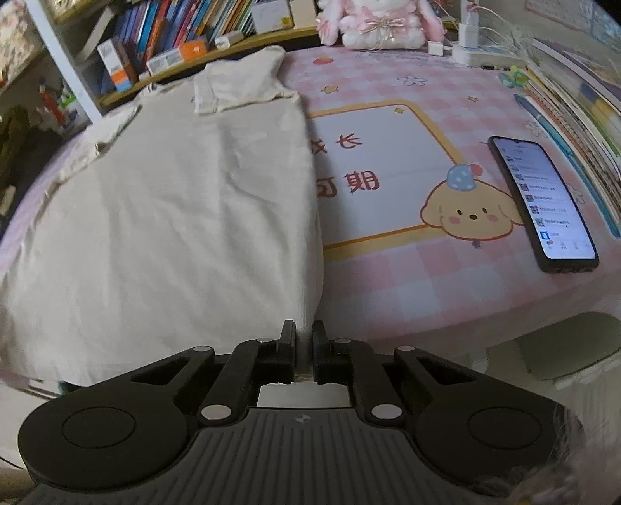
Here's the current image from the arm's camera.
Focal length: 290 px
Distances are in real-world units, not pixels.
- pixel (375,217) → pixel (441,279) length: 2.8 inches.
- pixel (441,279) camera depth: 7.1 inches.
- camera depth of pixel (179,362): 3.1 inches.
- est. distance pixel (169,88) to pixel (210,128): 11.1 inches.
- closer one (pixel (210,128), pixel (375,217)): Pixel (375,217).
